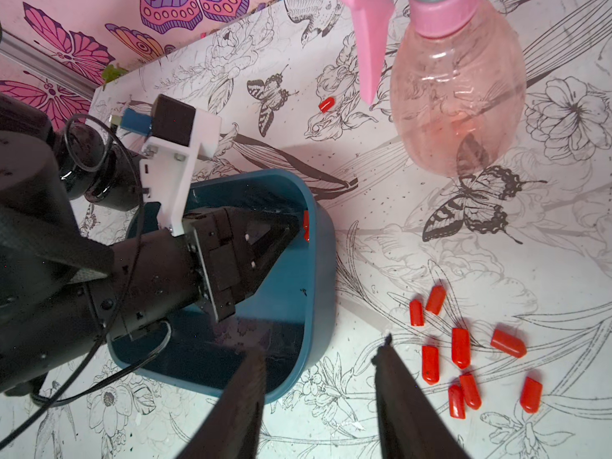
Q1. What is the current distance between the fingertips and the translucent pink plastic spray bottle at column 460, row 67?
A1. 5.8 in

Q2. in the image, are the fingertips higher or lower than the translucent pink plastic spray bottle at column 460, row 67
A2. lower

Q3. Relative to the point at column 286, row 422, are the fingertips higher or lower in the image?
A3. higher

